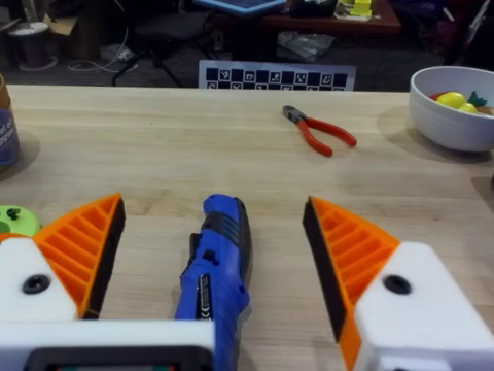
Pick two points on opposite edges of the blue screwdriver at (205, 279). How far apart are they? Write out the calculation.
True size: about 5.4 cm
Endpoints: (180, 276), (247, 286)
Apparent size = sqrt((247 - 180)^2 + (286 - 276)^2) = 68 px
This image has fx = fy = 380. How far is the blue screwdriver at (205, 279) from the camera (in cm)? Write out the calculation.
Depth = focal length * true size / apparent size = 380 * 5.4 / 68 = 30.2 cm
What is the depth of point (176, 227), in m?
0.39
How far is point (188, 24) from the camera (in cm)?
245.5
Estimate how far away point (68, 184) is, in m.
0.45
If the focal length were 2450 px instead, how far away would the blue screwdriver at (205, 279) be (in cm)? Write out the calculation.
Depth = focal length * true size / apparent size = 2450 * 5.4 / 68 = 194.6 cm
